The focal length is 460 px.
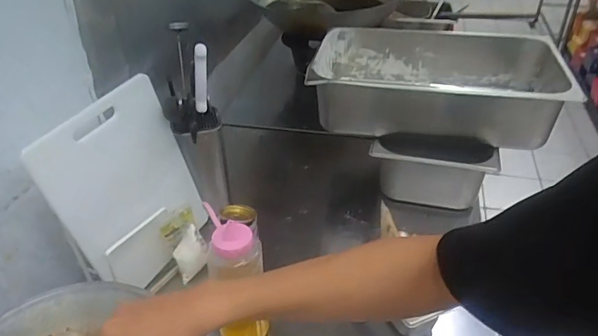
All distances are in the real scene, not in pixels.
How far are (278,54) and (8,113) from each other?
3.612ft

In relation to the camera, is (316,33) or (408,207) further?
(316,33)

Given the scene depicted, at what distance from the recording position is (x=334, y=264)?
1.502 feet

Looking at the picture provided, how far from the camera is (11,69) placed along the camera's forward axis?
2.286 feet

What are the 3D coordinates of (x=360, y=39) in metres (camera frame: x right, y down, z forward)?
(0.153, -0.322, 1.158)

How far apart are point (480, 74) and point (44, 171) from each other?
0.981 m

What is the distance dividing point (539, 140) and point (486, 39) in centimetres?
35.1

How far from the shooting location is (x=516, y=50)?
3.857 feet

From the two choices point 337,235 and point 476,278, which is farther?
point 337,235

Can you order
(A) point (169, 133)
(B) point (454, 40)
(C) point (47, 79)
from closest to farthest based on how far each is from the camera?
(C) point (47, 79)
(A) point (169, 133)
(B) point (454, 40)

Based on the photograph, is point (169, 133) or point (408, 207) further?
point (408, 207)

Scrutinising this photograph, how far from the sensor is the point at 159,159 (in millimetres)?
849

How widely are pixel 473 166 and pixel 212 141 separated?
53.0 cm

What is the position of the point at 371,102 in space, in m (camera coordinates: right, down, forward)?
(0.147, -0.133, 0.935)

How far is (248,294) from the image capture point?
44.7 cm

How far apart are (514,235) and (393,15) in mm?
1377

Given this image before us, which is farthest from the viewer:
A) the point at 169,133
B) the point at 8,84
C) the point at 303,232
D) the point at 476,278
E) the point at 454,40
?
the point at 454,40

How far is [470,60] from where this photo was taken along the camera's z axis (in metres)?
1.184

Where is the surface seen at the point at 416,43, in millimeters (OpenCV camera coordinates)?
(288, -304, 1129)

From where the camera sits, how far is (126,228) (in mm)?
806

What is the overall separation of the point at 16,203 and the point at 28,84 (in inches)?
7.35

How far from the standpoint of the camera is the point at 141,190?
0.825 metres

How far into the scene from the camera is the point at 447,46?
1152 mm
